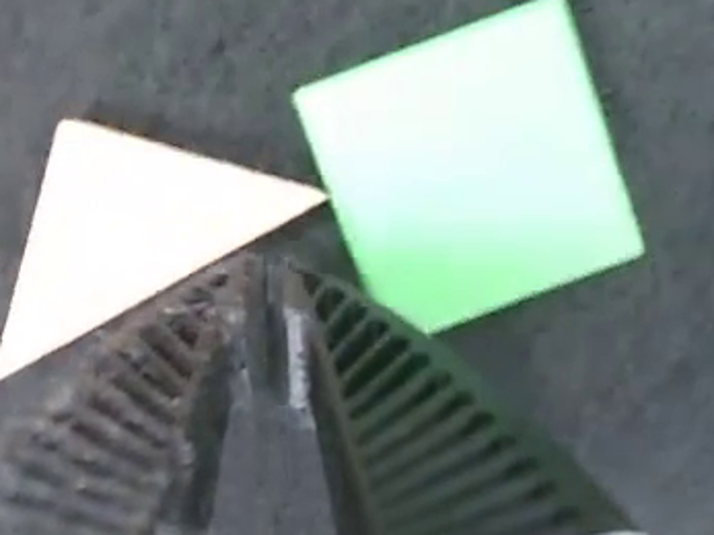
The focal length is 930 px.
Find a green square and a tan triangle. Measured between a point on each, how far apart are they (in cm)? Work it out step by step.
Green square: pixel (461, 149), depth ~ 11.9 cm
Tan triangle: pixel (136, 215), depth ~ 12.3 cm
Gap across the image ~ 4.3 cm
Depth gap = 12.3 - 11.9 = 0.4 cm
Distance = sqrt(gap across the image**2 + depth gap**2) = sqrt(4.3**2 + 0.4**2) = 4.3 cm
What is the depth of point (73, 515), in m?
0.085
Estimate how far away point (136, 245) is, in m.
0.124
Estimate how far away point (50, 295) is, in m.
0.126
